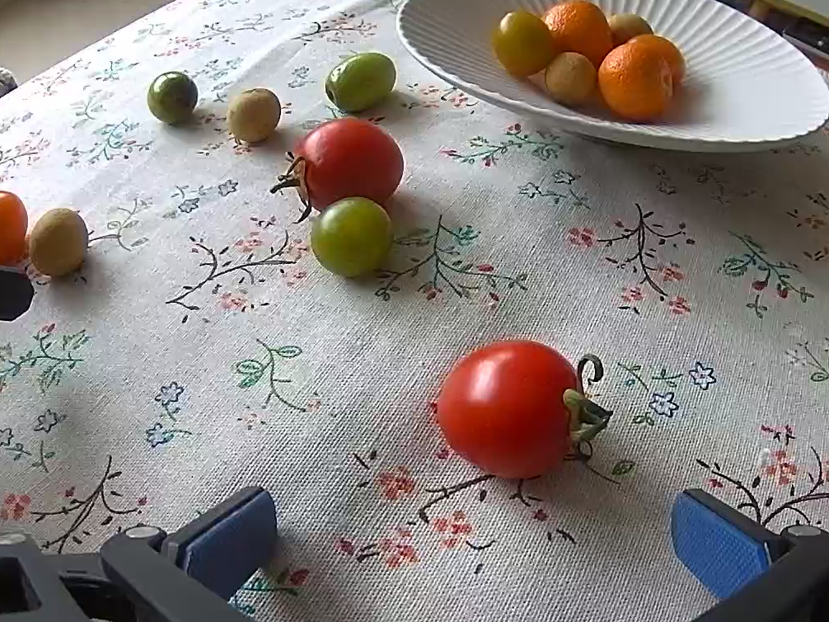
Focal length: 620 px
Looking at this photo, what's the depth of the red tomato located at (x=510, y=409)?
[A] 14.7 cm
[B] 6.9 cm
[A]
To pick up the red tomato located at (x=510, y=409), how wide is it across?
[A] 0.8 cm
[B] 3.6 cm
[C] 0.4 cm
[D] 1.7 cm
[B]
